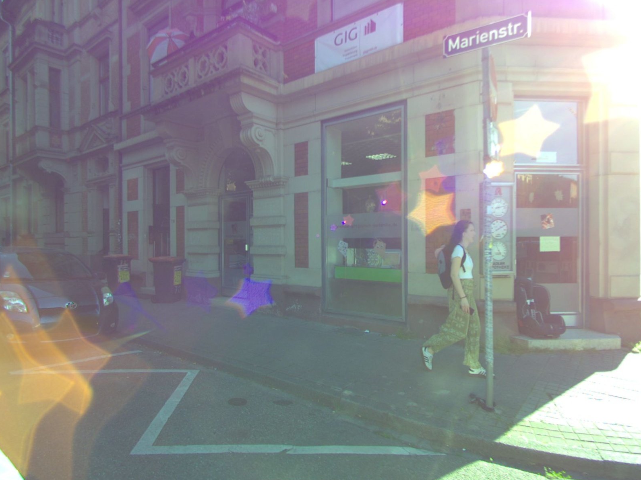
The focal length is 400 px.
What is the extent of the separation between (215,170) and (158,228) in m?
3.08

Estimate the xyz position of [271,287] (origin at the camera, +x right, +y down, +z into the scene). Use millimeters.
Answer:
(-946, 876, 7591)

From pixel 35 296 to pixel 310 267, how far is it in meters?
4.19

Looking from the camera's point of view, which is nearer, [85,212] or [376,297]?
[376,297]

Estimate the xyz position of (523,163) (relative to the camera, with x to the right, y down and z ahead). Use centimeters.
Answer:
(283, -105, 583)

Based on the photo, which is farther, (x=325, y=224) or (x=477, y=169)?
(x=325, y=224)

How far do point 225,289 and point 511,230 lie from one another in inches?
236

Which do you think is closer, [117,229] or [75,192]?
[117,229]

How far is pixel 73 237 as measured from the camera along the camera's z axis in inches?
534

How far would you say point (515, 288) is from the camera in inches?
217

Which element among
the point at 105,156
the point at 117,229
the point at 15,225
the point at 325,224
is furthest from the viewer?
the point at 15,225

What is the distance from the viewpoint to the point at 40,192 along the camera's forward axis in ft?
51.7

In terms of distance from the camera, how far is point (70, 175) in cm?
1385

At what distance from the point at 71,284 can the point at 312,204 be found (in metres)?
4.07

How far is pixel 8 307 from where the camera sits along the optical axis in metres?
5.09

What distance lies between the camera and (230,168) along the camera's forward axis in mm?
10934

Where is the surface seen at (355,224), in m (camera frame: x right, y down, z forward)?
(0.57, -0.24, 6.74)

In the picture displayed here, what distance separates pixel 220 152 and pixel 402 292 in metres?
4.99

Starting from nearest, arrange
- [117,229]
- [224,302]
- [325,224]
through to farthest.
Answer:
[325,224], [224,302], [117,229]

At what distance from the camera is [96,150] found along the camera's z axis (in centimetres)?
1228

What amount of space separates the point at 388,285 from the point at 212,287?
14.1 feet

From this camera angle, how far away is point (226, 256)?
9498mm

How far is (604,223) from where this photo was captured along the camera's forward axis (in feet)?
19.0
